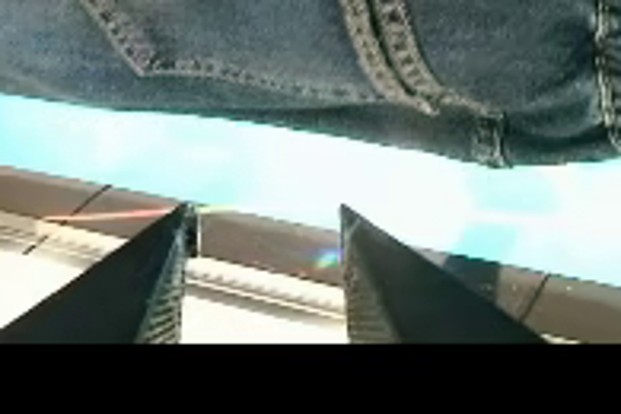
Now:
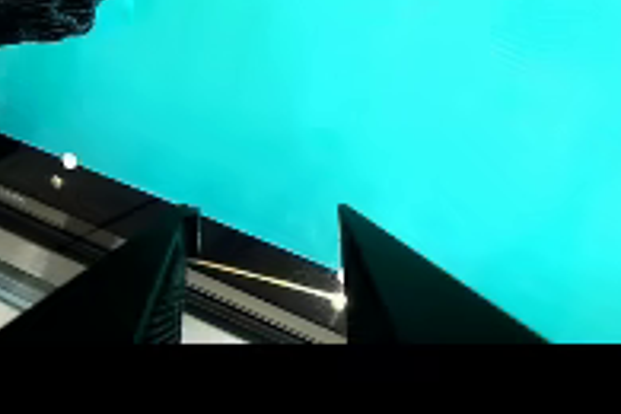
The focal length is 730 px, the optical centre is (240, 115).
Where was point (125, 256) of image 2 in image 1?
on the gripper
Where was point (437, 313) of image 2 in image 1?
on the gripper
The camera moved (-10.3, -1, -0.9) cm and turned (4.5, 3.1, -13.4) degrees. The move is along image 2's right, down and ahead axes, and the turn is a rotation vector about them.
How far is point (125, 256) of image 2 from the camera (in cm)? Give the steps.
In image 1: it moves with the camera, so can't triangulate
Depth ≈ 16.1 cm
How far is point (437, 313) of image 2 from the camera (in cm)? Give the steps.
In image 1: it moves with the camera, so can't triangulate
Depth ≈ 13.5 cm
